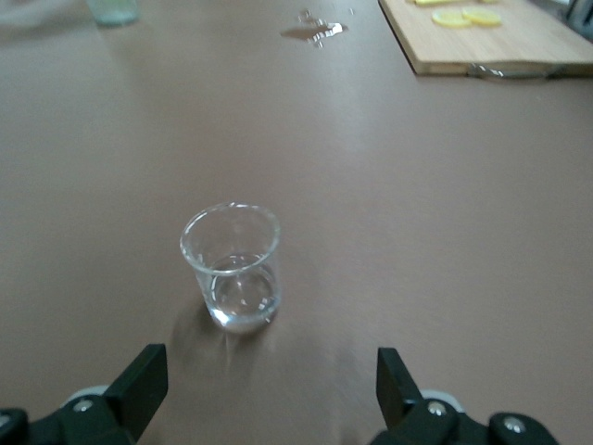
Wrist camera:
Between the spot at pixel column 191, row 221 and the spot at pixel column 564, row 359, how far is it in millimetres? Approx. 241 millimeters
Between the spot at pixel column 466, row 15 and the spot at pixel column 296, row 261, how far is it in millimetres? Approx. 505 millimeters
Between the spot at pixel column 426, row 42 and the spot at pixel column 31, row 62, how far is it in millimetres? Approx. 517 millimeters
What's the z-distance of the spot at pixel column 31, row 62 from the camera in millimetres? Approx. 464 millimeters
Depth estimate for the spot at pixel column 296, row 261, please. (in millimetres) Approx. 237 millimeters
The spot at pixel column 426, row 42 vs the spot at pixel column 564, row 359: is the first one farther from the camera? Yes
